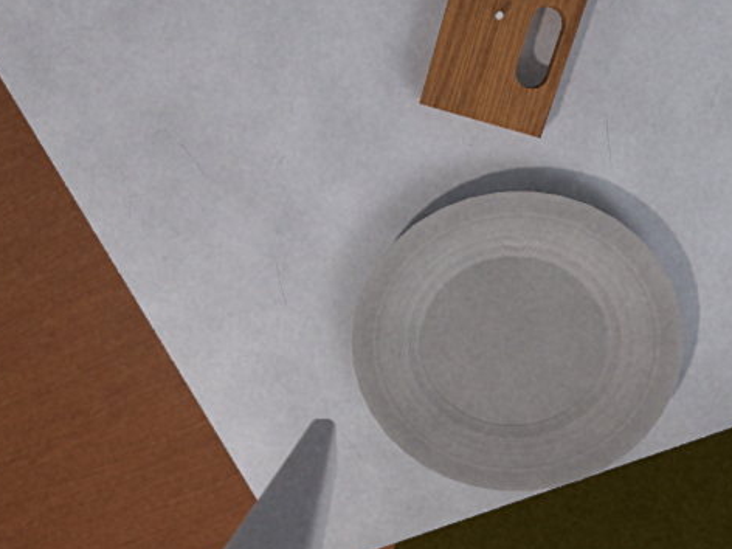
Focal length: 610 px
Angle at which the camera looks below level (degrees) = 69
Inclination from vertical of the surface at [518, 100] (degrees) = 90
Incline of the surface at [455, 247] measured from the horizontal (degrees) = 14
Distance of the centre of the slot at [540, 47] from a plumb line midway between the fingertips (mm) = 91
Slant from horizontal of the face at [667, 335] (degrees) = 12
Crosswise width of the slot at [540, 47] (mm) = 23
